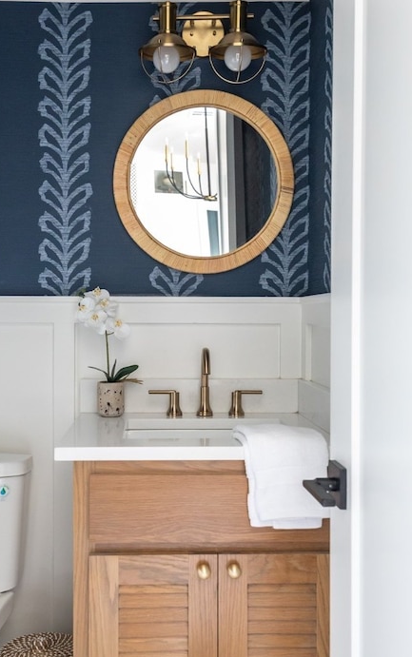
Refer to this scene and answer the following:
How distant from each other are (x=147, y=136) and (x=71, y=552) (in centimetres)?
134

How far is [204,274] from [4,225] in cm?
66

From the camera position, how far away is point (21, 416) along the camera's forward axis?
2485 mm

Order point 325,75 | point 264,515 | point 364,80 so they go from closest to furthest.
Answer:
point 364,80, point 264,515, point 325,75

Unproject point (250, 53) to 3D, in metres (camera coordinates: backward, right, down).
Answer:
(-2.44, 0.14, -0.84)

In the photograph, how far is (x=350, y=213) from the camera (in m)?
1.13

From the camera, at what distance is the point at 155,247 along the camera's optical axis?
8.22ft

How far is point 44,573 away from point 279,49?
5.99 feet

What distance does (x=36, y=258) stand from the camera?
99.0 inches

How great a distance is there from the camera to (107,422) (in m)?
2.32

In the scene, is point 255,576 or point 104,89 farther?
point 104,89

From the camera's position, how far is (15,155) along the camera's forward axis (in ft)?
8.23

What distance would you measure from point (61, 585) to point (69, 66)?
1650 mm

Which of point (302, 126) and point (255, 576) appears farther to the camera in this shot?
point (302, 126)

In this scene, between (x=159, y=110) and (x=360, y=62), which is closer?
(x=360, y=62)

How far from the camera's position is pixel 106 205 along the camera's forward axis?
2.52 m

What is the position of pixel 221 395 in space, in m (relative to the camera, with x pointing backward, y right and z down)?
(-2.53, 0.05, 0.21)

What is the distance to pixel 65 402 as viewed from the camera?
8.17ft

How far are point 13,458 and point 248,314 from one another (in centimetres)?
85

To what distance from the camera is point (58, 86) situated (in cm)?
252

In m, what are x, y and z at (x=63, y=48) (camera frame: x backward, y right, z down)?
(-2.51, -0.45, -0.89)

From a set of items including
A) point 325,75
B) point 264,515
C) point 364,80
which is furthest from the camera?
point 325,75

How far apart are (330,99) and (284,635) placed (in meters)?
1.39
